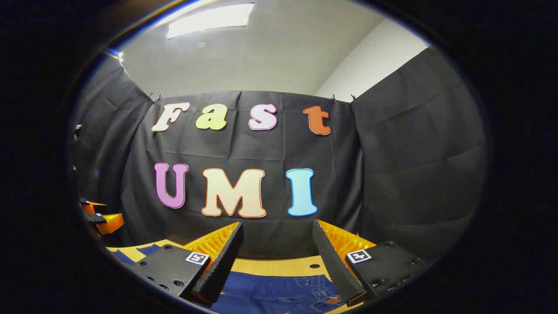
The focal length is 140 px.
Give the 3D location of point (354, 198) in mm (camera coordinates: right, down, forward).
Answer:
(496, 289, 801)

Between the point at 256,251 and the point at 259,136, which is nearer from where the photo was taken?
the point at 256,251

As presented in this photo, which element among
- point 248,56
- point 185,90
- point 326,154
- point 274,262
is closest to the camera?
point 274,262

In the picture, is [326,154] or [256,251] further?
[326,154]

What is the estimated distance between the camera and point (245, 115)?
2.864 ft

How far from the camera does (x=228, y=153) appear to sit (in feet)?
2.508

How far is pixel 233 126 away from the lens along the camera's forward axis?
2.720 feet

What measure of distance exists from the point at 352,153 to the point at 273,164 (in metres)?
0.556

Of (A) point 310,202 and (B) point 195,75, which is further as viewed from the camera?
(B) point 195,75

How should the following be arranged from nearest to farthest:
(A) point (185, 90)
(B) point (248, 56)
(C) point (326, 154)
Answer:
1. (C) point (326, 154)
2. (B) point (248, 56)
3. (A) point (185, 90)

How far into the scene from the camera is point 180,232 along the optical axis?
53.3cm

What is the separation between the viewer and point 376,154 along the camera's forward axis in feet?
2.487

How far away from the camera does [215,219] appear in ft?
2.030

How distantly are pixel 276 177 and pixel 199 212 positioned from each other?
0.488 metres

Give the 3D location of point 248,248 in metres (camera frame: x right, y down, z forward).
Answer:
(-0.172, 0.552, 0.608)

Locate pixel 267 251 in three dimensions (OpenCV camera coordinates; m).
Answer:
(-0.070, 0.576, 0.620)

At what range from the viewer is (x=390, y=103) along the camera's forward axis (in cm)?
60.8

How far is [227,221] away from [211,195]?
175 millimetres

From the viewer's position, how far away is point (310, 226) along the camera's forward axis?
69.6 cm

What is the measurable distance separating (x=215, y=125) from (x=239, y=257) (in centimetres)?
95.1

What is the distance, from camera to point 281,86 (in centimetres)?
185.5

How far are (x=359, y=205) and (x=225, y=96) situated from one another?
4.480 feet

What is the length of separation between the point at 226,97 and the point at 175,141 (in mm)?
545
